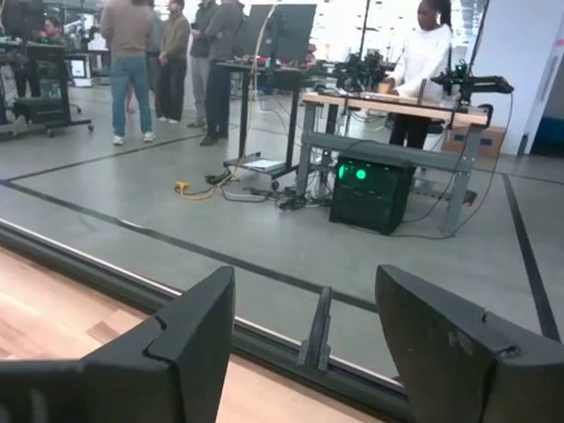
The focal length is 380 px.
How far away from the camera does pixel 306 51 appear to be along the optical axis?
287.0 centimetres

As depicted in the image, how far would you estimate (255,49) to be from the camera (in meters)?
2.91

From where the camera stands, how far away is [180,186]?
301.0 centimetres

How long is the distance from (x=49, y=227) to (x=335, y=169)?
1.82 metres

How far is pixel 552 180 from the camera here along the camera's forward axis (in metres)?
4.09

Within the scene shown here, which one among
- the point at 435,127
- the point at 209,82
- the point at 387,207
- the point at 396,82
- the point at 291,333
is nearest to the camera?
the point at 291,333

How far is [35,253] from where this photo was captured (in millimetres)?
418

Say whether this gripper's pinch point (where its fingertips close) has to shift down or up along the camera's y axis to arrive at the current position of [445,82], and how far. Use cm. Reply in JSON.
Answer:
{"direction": "up", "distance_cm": 87.3}

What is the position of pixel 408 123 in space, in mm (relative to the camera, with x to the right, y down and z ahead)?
(927, -644, 2844)

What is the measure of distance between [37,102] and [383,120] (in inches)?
139.06

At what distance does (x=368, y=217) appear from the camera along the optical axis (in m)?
2.55

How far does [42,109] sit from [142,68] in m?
1.29

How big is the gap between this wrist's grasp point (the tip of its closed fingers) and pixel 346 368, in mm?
207

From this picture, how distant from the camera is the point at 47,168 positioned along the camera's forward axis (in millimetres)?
3152

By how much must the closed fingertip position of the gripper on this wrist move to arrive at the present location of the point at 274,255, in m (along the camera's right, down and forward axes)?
(-0.051, 0.229, 2.045)

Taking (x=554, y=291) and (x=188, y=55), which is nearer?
(x=554, y=291)

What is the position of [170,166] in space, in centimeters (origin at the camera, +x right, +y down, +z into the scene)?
(-102.8, -41.8, 350.7)

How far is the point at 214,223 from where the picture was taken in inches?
98.03

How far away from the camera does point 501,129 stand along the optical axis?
4.84 meters

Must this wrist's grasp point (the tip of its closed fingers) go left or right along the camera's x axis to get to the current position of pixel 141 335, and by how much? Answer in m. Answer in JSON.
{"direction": "left", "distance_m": 0.031}

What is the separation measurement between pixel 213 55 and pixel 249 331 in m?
3.32

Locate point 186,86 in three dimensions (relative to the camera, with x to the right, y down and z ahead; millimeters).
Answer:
(-1114, -1454, 4405)

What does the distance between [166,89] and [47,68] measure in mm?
1298

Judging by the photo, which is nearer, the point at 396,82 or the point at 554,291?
the point at 554,291

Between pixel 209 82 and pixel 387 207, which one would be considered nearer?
pixel 387 207

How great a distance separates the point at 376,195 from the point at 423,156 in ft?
1.25

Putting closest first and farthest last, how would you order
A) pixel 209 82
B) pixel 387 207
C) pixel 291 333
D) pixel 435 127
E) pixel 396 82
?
pixel 291 333 < pixel 387 207 < pixel 435 127 < pixel 396 82 < pixel 209 82
